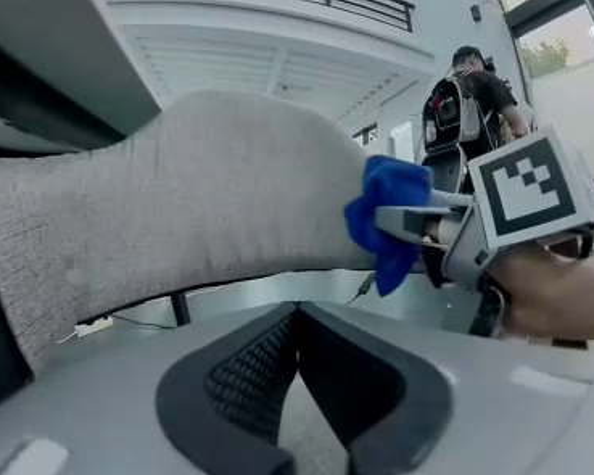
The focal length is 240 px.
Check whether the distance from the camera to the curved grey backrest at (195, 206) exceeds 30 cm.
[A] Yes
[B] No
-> [B] No
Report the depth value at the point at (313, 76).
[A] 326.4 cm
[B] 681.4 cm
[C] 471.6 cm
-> [A] 326.4 cm
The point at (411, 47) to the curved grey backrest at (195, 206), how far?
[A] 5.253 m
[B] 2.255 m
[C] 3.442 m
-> [C] 3.442 m
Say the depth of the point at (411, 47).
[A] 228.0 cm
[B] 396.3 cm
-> [A] 228.0 cm
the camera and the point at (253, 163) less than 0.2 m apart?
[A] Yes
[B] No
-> [B] No
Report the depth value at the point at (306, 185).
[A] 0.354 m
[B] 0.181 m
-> [A] 0.354 m
